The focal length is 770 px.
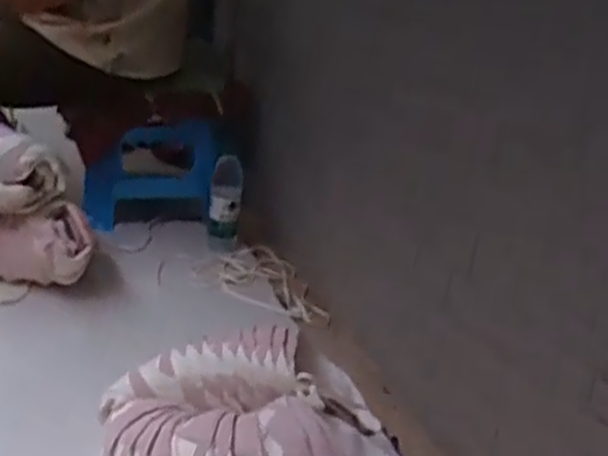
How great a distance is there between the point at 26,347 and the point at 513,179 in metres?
0.857

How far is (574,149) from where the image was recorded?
0.826m

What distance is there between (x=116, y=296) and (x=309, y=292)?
1.278 feet

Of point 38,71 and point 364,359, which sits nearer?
point 364,359

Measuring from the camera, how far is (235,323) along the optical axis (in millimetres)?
1473

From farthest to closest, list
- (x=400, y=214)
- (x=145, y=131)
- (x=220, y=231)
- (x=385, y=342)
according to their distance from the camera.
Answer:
(x=145, y=131)
(x=220, y=231)
(x=385, y=342)
(x=400, y=214)

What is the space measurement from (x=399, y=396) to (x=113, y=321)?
1.851 feet

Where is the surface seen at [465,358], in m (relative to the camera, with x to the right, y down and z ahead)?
(0.213, 0.172, 1.021)

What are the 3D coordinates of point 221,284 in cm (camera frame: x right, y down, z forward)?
(-16.8, 11.4, 156.5)

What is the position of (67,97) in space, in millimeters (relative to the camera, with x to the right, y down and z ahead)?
(-496, -273, 1618)

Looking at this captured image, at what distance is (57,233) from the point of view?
1.410m

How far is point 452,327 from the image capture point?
1.036 m

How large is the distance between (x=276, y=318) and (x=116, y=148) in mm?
577

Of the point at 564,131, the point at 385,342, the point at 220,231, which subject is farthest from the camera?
the point at 220,231

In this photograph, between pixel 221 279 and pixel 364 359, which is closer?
pixel 364 359

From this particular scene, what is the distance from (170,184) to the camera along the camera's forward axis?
5.680ft

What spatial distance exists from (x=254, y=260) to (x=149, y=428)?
0.760 m

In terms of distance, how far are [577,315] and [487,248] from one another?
201 millimetres

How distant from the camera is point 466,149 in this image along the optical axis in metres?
0.907

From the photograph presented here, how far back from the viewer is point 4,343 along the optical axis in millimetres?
1303

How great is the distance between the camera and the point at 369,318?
4.257 feet

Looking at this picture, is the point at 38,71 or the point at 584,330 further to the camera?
the point at 38,71

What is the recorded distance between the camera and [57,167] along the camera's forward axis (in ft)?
4.551
